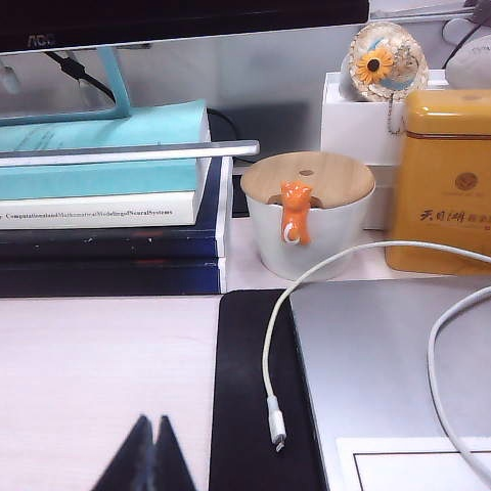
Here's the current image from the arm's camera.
Straight-line from the fingertips, is the white cup near (312, 218) further than 700 mm away?
Answer:
no
The yellow tin near (455, 178) is fixed in place; which horizontal direction should the white cup near (312, 218) be shifted to reach it?
Answer:
right
Does the gripper move toward the laptop near (409, 377) when it travels right?
Answer:
yes
Assuming the laptop near (409, 377) stays put, should the yellow tin near (455, 178) be carried down or up in the picture to reach it?
Answer:
down
